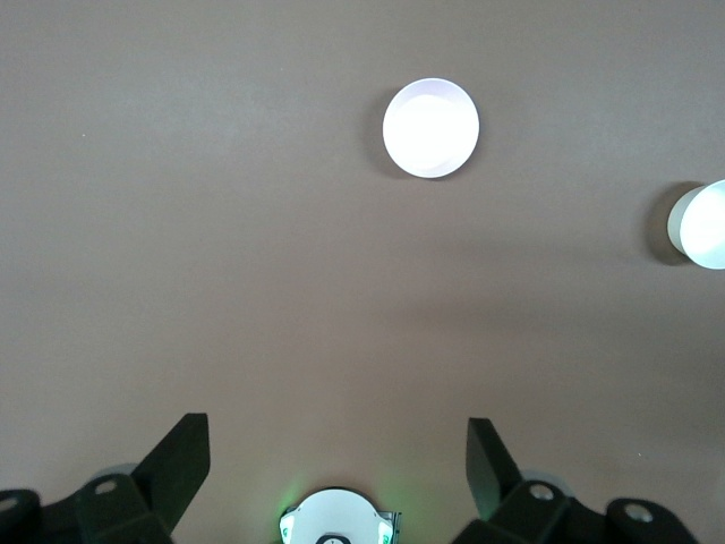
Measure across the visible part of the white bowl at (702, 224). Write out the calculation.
True span ≈ 10.1 cm
Opposite edges: (694, 188), (694, 263)
Apparent span = 263 − 188 = 75 px
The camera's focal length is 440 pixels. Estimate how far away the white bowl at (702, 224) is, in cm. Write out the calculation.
Distance = focal length × true span ÷ apparent span = 440 × 10.1 ÷ 75 = 59.3 cm
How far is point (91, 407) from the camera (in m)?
0.70
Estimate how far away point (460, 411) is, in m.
0.69
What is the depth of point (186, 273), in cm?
64.3
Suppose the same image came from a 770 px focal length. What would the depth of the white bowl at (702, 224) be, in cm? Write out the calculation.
Distance = focal length × true span ÷ apparent span = 770 × 10.1 ÷ 75 = 103.7 cm
